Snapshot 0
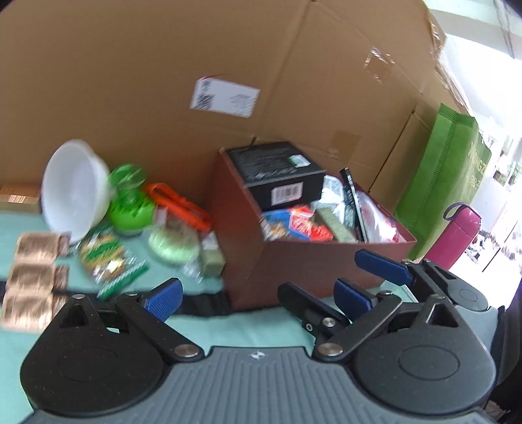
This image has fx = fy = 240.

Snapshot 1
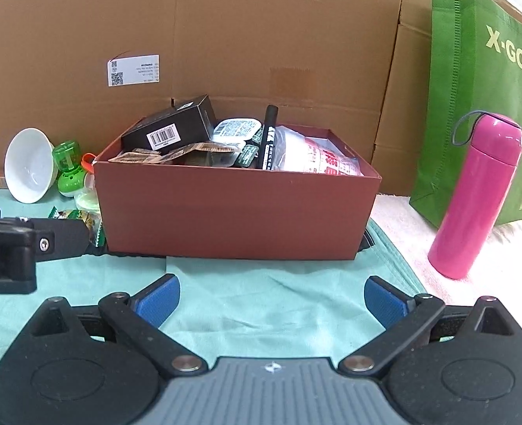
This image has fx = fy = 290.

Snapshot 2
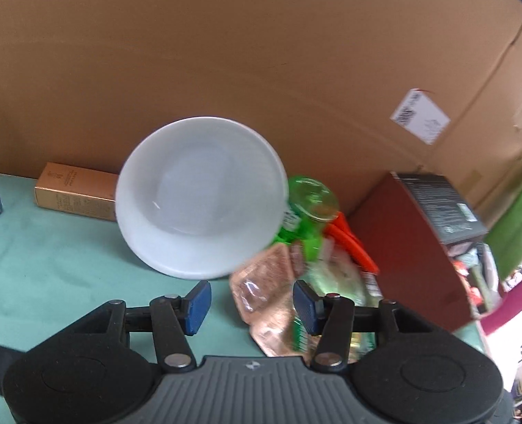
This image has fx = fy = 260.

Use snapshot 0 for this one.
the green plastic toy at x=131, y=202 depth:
26.3 centimetres
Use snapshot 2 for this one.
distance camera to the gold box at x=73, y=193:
15.0 centimetres
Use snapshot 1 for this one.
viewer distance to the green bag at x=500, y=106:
29.6 centimetres
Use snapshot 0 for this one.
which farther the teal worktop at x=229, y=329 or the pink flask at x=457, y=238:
the pink flask
